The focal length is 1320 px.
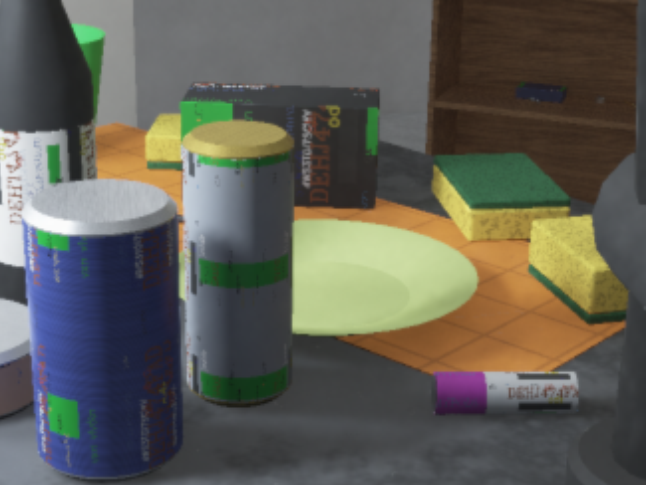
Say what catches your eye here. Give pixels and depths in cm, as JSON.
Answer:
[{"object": "can", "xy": [239, 261], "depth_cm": 62.2}, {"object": "battery", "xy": [503, 392], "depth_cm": 64.0}]

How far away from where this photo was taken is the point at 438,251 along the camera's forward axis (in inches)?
32.10

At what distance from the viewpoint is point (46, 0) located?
0.685m

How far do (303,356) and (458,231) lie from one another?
224 mm

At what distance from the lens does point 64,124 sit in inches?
27.37

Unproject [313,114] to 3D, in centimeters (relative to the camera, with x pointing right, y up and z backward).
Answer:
(-0.7, 8.8, -91.4)

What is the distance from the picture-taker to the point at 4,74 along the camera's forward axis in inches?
26.91

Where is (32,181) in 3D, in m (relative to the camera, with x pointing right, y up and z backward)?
(-0.152, 0.032, -0.699)

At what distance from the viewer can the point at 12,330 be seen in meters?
0.650

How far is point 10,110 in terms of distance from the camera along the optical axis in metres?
0.687

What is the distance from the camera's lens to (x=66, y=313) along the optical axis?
554 millimetres

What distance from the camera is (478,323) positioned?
753mm
